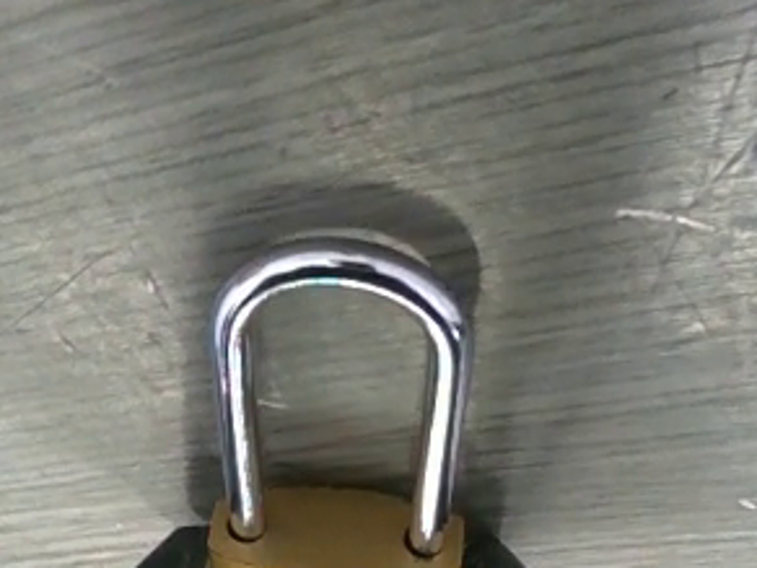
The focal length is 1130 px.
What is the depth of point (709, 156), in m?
0.09
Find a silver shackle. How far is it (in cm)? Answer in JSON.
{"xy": [309, 263], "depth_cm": 9.8}
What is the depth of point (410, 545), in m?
0.13
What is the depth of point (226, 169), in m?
0.09
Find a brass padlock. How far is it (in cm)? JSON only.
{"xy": [333, 561], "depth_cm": 13.1}
